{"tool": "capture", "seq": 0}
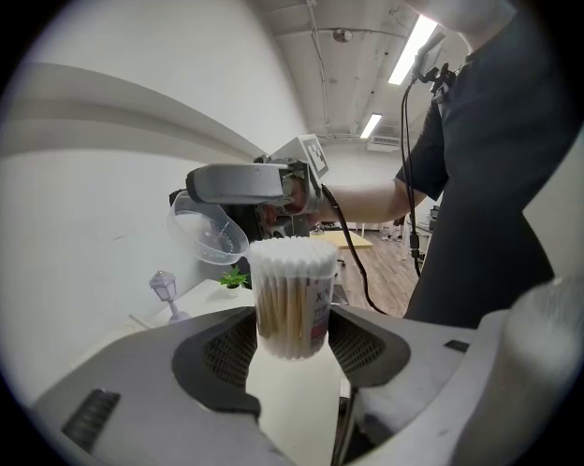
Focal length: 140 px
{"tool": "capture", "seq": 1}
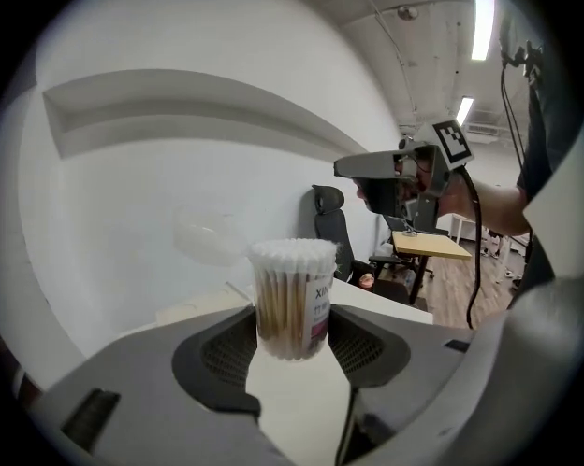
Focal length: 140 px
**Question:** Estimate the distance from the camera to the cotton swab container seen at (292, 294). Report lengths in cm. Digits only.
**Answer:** 6.4

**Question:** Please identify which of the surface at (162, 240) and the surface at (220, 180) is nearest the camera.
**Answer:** surface at (162, 240)

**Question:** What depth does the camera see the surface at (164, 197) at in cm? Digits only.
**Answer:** 35.6

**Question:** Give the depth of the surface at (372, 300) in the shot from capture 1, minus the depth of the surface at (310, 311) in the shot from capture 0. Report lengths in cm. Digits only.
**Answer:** 33.2

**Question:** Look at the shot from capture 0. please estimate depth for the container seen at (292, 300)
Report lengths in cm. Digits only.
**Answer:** 7.8

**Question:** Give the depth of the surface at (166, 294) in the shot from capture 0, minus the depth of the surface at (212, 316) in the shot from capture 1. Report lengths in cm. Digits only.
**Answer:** 22.4

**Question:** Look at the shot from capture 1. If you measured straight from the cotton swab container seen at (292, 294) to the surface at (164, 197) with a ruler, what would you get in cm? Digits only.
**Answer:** 52.5

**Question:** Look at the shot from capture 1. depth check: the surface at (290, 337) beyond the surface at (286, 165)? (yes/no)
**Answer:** no

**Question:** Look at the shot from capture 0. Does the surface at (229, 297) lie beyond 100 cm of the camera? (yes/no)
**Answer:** no

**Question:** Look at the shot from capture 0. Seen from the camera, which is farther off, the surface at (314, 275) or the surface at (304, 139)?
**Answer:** surface at (304, 139)

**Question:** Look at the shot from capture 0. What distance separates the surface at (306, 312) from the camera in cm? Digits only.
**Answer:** 8.1

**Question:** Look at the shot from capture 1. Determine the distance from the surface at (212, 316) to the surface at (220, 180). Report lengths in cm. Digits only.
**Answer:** 52.8

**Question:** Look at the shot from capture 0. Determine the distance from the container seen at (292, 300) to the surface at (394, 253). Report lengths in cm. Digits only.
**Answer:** 357.8

